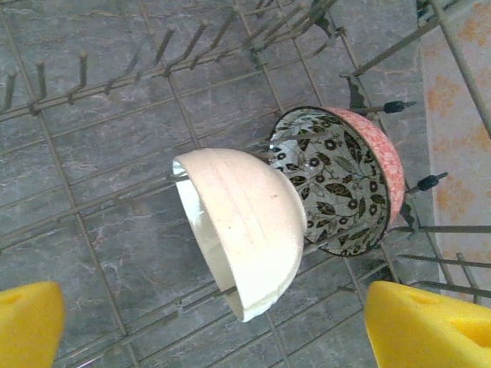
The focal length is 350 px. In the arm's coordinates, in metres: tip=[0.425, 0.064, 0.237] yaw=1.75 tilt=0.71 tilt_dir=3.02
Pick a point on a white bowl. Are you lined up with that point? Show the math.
White bowl: pixel (244, 210)
Going straight down, the gripper lands at: (154, 261)
Error right in the image ≈ 0.036 m
Error up in the image ≈ 0.032 m
Image right, in the arm's axes = (cos(yaw), sin(yaw)) = (cos(1.75), sin(1.75)) = (-0.178, 0.984)
Image up, in the arm's axes = (-sin(yaw), cos(yaw)) = (-0.984, -0.178)
Move = error right · image right + error up · image up = 0.036 · (-0.178, 0.984) + 0.032 · (-0.984, -0.178) = (-0.038, 0.030) m
Target = tip + move = (0.425, 0.064) + (-0.038, 0.030) = (0.387, 0.094) m
Length of the move = √((-0.038)² + 0.030²) = 0.048 m
Lined up (within 0.02 m)? 0.048 ≥ 0.02, so no
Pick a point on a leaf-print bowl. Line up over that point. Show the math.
Leaf-print bowl: pixel (345, 171)
Going straight down, the gripper lands at: (154, 261)
Error right in the image ≈ 0.154 m
Error up in the image ≈ 0.075 m
Image right, in the arm's axes = (cos(yaw), sin(yaw)) = (cos(1.75), sin(1.75)) = (-0.178, 0.984)
Image up, in the arm's axes = (-sin(yaw), cos(yaw)) = (-0.984, -0.178)
Move = error right · image right + error up · image up = 0.154 · (-0.178, 0.984) + 0.075 · (-0.984, -0.178) = (-0.101, 0.138) m
Target = tip + move = (0.425, 0.064) + (-0.101, 0.138) = (0.324, 0.202) m
Length of the move = √((-0.101)² + 0.138²) = 0.171 m
Already lined up (within 0.02 m)? 0.171 ≥ 0.02, so no
